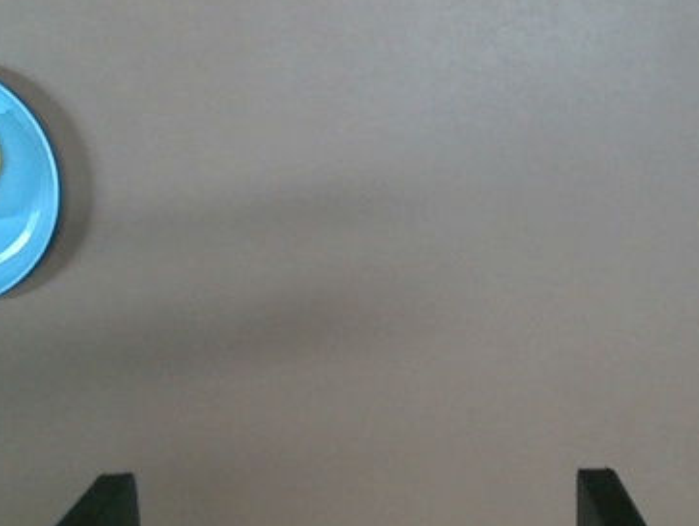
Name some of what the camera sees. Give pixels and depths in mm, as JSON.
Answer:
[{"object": "blue plate", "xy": [6, 253], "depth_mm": 629}]

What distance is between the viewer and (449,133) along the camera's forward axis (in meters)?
0.592

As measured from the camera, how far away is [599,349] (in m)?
0.621

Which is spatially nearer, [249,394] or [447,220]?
[447,220]

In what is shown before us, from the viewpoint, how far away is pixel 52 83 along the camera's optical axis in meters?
0.607

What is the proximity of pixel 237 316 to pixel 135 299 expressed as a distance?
86mm

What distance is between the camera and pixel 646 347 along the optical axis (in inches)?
24.31

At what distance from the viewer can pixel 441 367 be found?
63.4cm

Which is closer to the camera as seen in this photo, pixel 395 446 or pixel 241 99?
pixel 241 99

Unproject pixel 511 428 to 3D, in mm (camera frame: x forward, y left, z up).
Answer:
(641, -139, -142)

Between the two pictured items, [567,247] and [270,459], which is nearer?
[567,247]

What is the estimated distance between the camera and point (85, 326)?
0.649 meters

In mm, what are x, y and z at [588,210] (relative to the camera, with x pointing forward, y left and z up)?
(597, -196, 43)

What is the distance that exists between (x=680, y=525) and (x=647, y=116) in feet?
1.179

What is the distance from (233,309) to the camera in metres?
0.636

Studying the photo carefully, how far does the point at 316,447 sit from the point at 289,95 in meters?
0.300

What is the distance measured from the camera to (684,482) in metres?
0.640

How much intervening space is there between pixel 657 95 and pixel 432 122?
18.3cm
